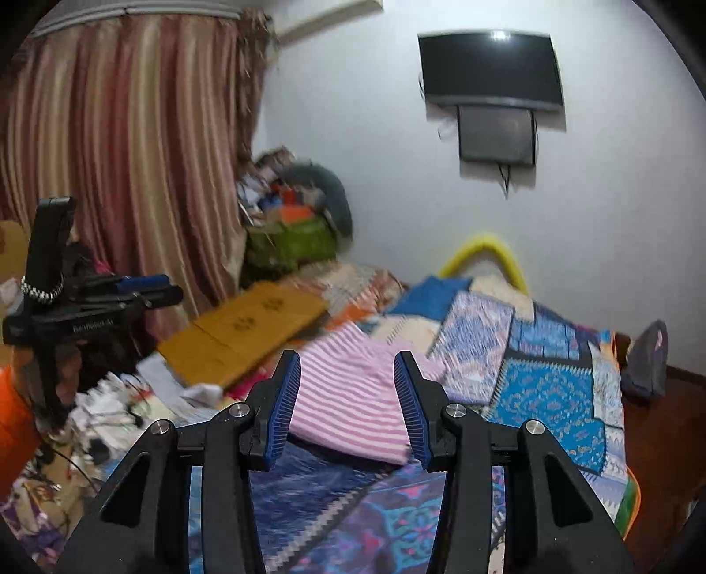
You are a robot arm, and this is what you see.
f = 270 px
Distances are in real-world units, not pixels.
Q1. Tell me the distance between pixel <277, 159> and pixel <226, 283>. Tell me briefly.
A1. 3.2 feet

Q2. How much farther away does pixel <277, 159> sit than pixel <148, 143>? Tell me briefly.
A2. The gap is 2.2 feet.

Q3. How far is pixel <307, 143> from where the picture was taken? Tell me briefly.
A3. Somewhere near 5.8 feet.

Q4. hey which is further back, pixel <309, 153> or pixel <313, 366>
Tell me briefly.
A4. Pixel <309, 153> is further away.

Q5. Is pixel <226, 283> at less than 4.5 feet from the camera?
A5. No.

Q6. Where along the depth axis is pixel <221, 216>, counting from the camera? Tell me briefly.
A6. I'd say 5.3 feet.

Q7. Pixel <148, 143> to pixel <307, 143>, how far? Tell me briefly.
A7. They're about 3.7 feet apart.

